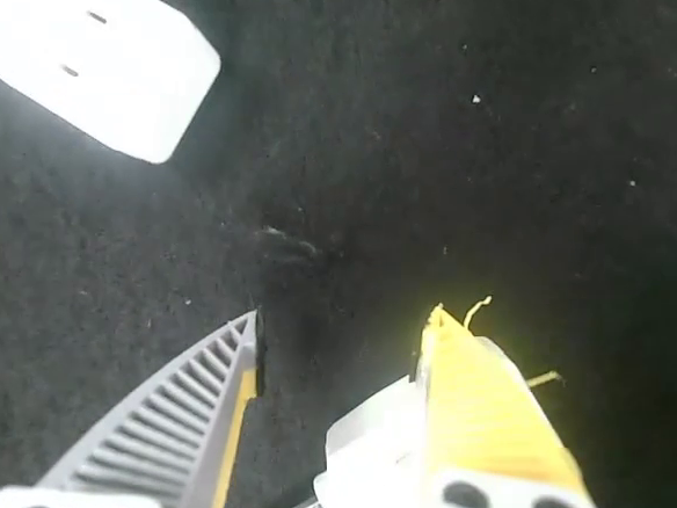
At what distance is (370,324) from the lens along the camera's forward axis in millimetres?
137

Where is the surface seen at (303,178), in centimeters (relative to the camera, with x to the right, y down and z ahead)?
(-0.9, -1.9, 13.3)

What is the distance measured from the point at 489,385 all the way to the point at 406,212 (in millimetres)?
50

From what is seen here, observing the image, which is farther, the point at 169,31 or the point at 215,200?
the point at 215,200

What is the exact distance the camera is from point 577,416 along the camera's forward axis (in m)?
0.14

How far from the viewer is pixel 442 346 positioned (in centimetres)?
11.5

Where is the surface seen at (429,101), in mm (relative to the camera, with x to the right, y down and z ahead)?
(23, -38, 134)

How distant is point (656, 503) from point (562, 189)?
8.7 cm

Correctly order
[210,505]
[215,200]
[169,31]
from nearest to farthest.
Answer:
[210,505] → [169,31] → [215,200]

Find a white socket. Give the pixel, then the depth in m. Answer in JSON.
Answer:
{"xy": [89, 59], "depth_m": 0.110}

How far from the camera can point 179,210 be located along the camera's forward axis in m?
0.13

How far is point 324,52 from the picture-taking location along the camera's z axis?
0.13m

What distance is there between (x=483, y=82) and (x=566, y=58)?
2.1 cm

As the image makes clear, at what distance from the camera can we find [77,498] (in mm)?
71

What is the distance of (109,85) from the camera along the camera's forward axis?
110mm

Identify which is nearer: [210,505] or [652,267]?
[210,505]

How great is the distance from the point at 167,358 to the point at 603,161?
0.12 meters

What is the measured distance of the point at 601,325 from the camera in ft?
0.46
